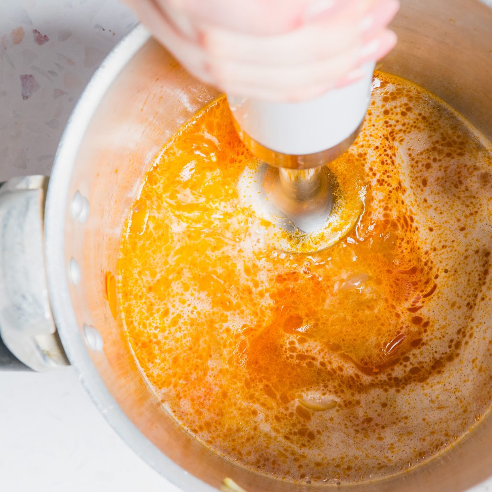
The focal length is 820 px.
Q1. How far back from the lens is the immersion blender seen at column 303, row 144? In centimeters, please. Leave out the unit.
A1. 32.6

